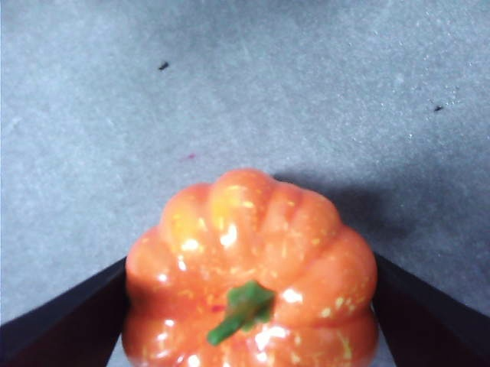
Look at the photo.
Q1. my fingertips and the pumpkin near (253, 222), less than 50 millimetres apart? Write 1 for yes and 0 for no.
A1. 1

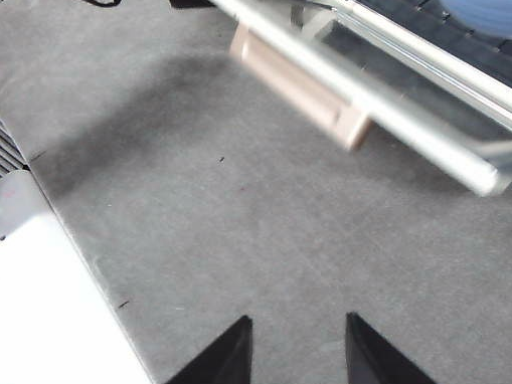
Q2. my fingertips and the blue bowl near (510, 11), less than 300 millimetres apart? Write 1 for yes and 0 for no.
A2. 1

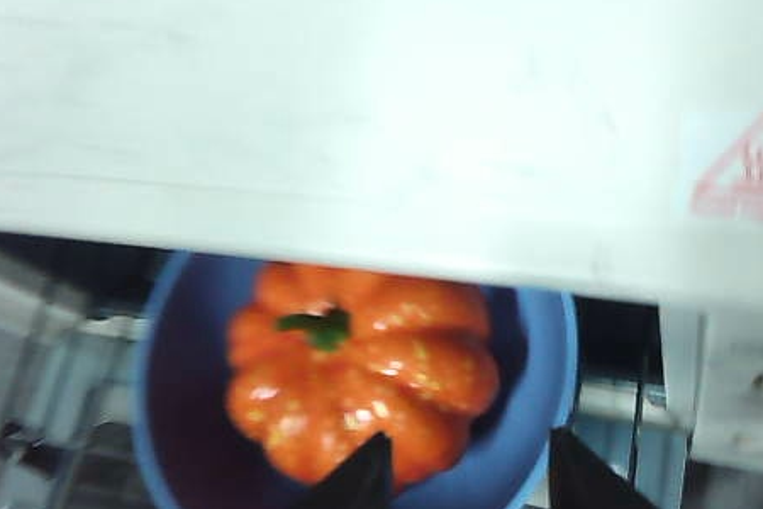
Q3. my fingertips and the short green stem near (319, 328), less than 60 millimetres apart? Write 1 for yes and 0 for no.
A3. 0

